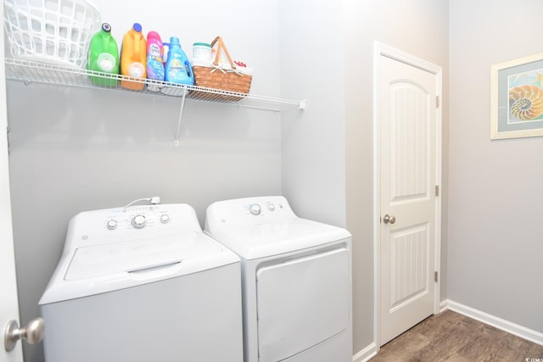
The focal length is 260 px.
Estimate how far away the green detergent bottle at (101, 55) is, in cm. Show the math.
Opposite edges: (104, 22), (104, 87)
True size ≈ 30.1 cm
Size in the image = 87 − 22 = 65 px
Depth = focal length × true size / size in the image = 260 × 30.1 / 65 = 120.4 cm
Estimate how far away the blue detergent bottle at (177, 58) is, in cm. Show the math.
Opposite edges: (177, 37), (177, 84)
True size ≈ 25.4 cm
Size in the image = 84 − 37 = 47 px
Depth = focal length × true size / size in the image = 260 × 25.4 / 47 = 140.5 cm
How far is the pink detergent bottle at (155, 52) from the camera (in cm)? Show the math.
Opposite edges: (155, 31), (155, 80)
True size ≈ 25.7 cm
Size in the image = 80 − 31 = 49 px
Depth = focal length × true size / size in the image = 260 × 25.7 / 49 = 136.4 cm
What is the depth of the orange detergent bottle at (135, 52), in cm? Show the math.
Opposite edges: (133, 23), (133, 90)
True size ≈ 33.4 cm
Size in the image = 90 − 23 = 67 px
Depth = focal length × true size / size in the image = 260 × 33.4 / 67 = 129.6 cm
